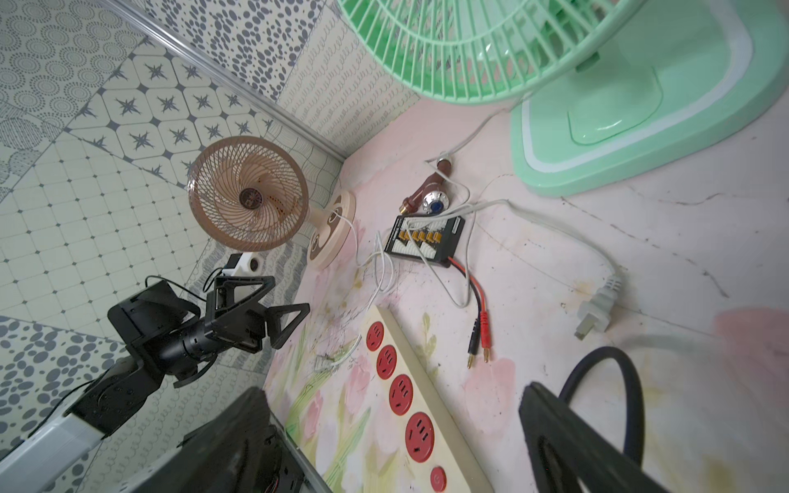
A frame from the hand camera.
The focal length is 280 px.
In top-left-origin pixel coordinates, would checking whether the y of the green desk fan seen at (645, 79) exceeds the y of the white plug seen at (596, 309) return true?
No.
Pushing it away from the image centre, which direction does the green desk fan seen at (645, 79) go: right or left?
Right.
